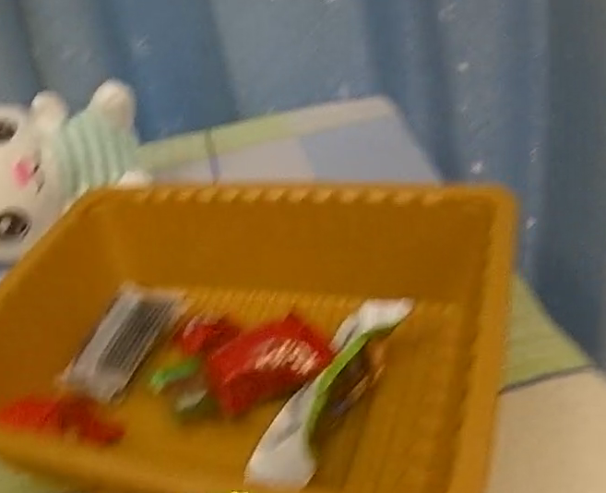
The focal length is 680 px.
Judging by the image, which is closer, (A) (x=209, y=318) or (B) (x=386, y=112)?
(A) (x=209, y=318)

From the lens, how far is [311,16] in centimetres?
66.8

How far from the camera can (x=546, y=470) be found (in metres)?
0.292

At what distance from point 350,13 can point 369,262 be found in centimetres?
36.6

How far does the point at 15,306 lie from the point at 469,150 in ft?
2.076

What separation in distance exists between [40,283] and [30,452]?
14.9 cm

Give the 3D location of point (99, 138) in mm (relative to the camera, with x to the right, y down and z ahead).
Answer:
(-156, -87, 522)

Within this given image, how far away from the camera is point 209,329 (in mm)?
379

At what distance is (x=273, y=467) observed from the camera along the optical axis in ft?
0.950

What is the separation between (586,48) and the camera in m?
0.741

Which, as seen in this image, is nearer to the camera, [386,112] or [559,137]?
[386,112]

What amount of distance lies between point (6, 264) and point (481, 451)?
1.383 feet

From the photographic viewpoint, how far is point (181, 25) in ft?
2.339

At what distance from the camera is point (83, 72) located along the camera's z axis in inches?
26.63

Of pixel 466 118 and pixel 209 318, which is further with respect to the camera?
pixel 466 118

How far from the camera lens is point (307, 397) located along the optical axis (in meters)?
0.318

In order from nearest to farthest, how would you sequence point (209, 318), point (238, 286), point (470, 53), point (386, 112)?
point (209, 318) < point (238, 286) < point (386, 112) < point (470, 53)

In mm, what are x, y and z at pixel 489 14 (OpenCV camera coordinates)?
(220, -276, 762)

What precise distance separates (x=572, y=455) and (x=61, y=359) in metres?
0.287

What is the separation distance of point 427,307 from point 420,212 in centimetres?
5.6

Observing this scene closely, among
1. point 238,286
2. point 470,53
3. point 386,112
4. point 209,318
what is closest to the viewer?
point 209,318

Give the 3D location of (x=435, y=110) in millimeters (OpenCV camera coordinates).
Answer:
(162, -168, 825)

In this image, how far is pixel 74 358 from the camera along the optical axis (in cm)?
37.2
